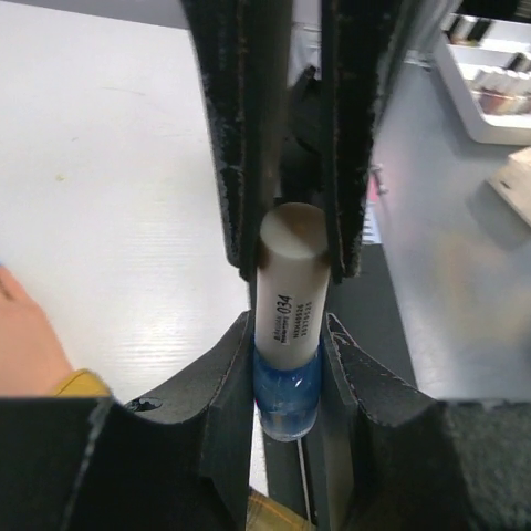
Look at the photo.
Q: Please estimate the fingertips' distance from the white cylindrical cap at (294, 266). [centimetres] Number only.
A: 7.2
